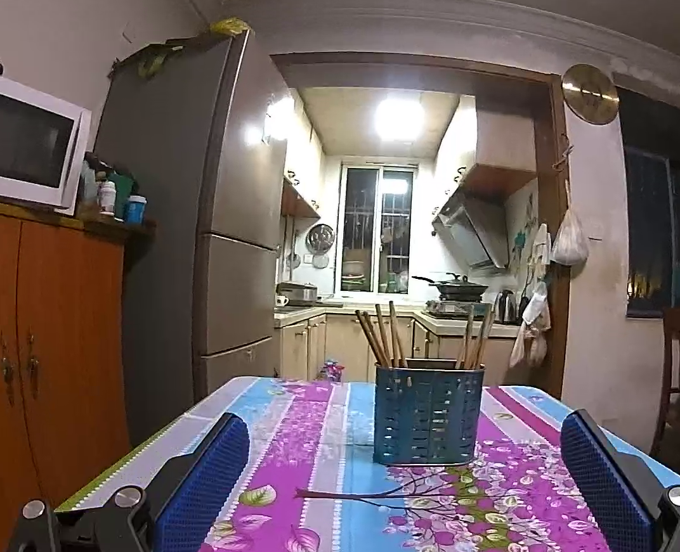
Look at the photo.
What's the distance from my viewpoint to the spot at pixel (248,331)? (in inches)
52.0 inches
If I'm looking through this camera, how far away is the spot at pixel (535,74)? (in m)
1.611 meters
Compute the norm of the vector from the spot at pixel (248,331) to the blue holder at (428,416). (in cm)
94.8 centimeters
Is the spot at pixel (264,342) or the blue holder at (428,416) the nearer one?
The blue holder at (428,416)
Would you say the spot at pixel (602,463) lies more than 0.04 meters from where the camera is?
Yes
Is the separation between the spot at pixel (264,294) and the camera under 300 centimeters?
Yes
